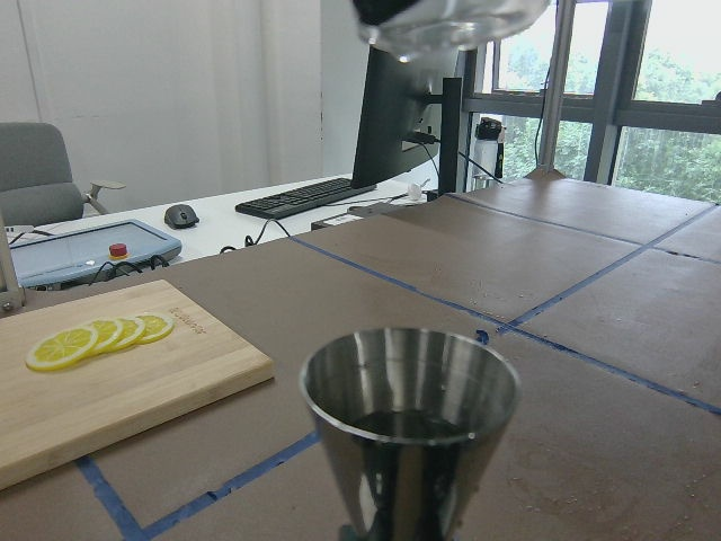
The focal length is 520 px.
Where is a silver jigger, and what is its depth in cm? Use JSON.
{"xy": [411, 405], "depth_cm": 19.5}
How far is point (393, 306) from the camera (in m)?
0.60
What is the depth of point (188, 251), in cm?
105.3
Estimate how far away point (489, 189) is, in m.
1.17
